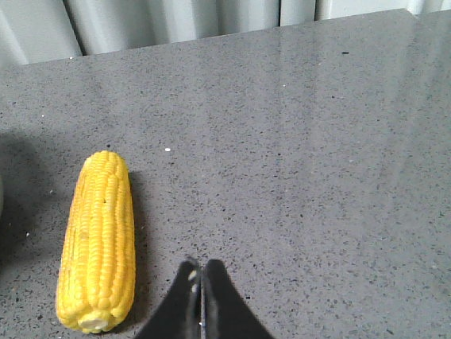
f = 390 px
How wide is the corn where the fingers would close on it (centimetres)? Format: JSON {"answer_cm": 4.9}
